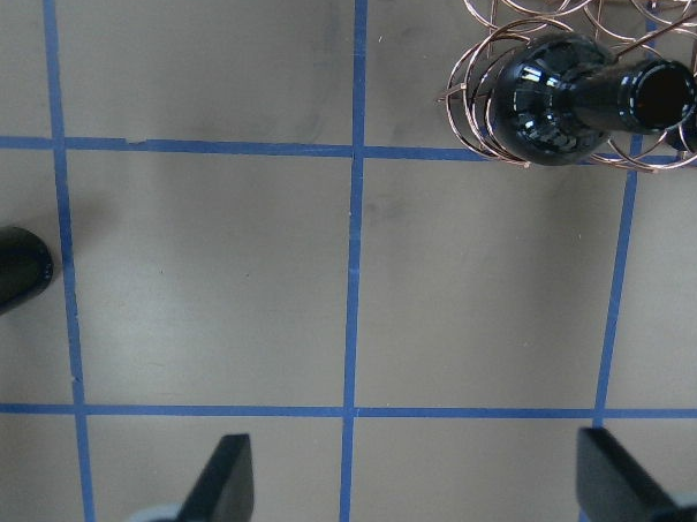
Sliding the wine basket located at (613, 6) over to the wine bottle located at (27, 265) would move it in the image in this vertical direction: down.
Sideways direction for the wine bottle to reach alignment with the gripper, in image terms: right.
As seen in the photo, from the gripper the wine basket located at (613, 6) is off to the right.
